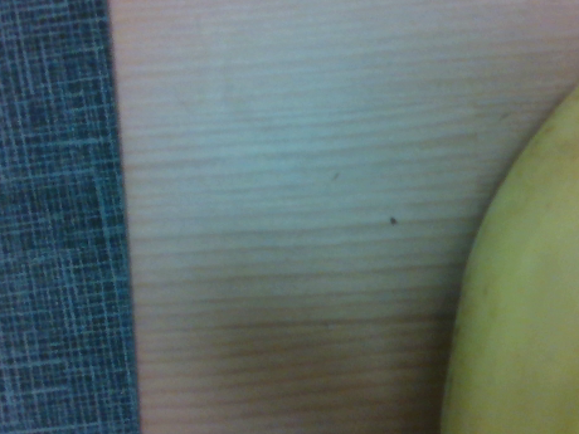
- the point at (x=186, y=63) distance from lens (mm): 129
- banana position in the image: (x=573, y=281)
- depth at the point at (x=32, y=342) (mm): 645
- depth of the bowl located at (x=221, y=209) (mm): bowl not visible
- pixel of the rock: not in view
